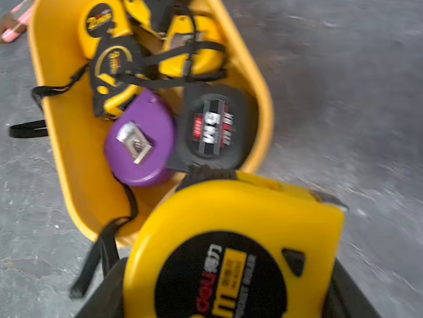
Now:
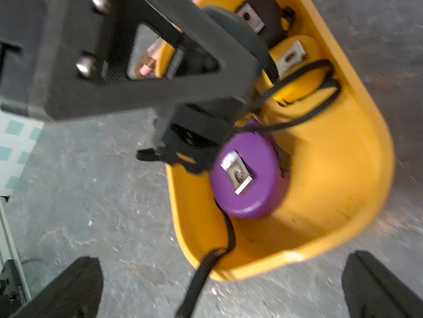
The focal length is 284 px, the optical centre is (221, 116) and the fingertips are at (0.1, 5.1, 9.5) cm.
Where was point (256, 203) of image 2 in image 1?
[155, 171]
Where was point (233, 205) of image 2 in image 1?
[132, 175]
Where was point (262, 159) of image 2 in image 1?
[161, 127]
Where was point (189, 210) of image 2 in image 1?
[82, 182]
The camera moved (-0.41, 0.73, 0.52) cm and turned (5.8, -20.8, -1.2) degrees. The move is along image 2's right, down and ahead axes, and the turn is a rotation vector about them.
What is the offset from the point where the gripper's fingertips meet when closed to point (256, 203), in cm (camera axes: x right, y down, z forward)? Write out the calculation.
Match in image 1: (155, 171)
Lens distortion: small
With the camera's turn undone = (155, 171) rotated by (-5.8, 20.8, 1.2) degrees = (258, 200)
Disparity in y = 200 - 203 = -3 px, too small to triangulate
Estimated depth ≈ 22.6 cm
Right of the camera ≈ 2.8 cm
Down from the camera ≈ 6.5 cm
From the fingertips = (right, down, depth) - fingertips = (2.8, 6.5, 22.6) - (0.1, 5.1, 9.5) = (2.7, 1.4, 13.1) cm
Between the fingers? no
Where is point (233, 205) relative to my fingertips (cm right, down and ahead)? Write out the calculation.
Match in image 1: (132, 175)
Lens distortion: small
With the camera's turn undone = (132, 175) rotated by (-5.8, 20.8, 1.2) degrees = (236, 202)
Disparity in x = 236 - 233 = 3 px, too small to triangulate
Estimated depth ≈ 23.8 cm
Right of the camera ≈ 1.0 cm
Down from the camera ≈ 7.0 cm
From the fingertips = (right, down, depth) - fingertips = (1.0, 7.0, 23.8) - (0.1, 5.1, 9.5) = (0.9, 1.9, 14.3) cm
Between the fingers? no
